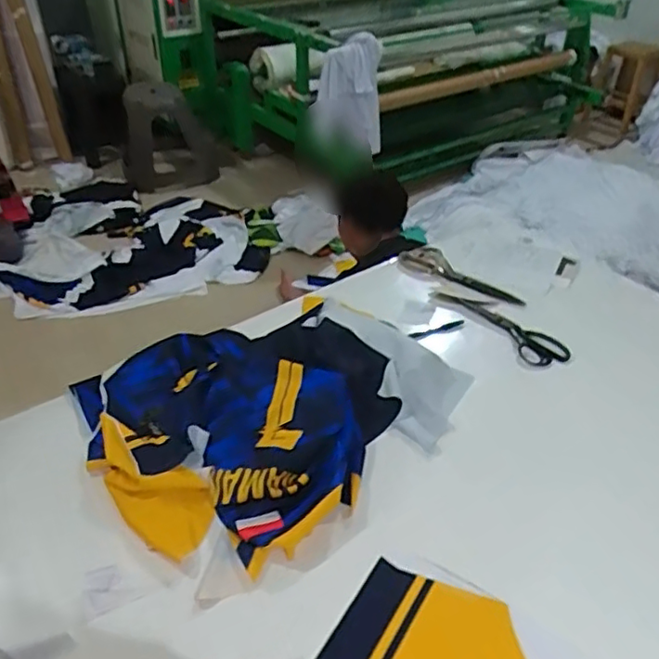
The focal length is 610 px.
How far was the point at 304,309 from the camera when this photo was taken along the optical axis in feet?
3.384

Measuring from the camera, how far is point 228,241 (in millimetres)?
2689

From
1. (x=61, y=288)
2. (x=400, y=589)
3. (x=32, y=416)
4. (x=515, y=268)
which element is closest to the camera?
(x=400, y=589)

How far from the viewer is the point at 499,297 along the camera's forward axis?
1078 mm

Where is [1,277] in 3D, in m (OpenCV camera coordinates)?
(-1.210, -0.193, 2.266)

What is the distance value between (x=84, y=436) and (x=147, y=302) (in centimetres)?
162.8

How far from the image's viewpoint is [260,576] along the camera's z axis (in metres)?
0.653

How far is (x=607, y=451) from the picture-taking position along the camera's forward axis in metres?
0.834

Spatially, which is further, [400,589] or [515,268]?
[515,268]

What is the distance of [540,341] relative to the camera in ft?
3.220

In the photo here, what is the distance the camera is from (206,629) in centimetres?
61.5

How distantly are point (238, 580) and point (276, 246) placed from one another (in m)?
2.104

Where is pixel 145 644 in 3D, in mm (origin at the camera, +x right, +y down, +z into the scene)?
(-181, 310, 605)

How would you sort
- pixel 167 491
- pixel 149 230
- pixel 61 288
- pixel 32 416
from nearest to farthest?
pixel 167 491 < pixel 32 416 < pixel 61 288 < pixel 149 230

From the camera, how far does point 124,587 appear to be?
25.44 inches

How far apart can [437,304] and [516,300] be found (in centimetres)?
14.1

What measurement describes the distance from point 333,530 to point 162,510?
198 mm

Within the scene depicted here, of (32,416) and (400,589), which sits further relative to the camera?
(32,416)

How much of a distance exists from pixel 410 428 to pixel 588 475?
0.783 ft

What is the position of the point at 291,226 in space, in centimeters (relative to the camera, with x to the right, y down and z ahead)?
(-16.3, -44.5, 266.9)

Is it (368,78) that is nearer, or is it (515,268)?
(515,268)

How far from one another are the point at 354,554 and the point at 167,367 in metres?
0.362

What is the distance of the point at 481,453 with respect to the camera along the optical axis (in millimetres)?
806
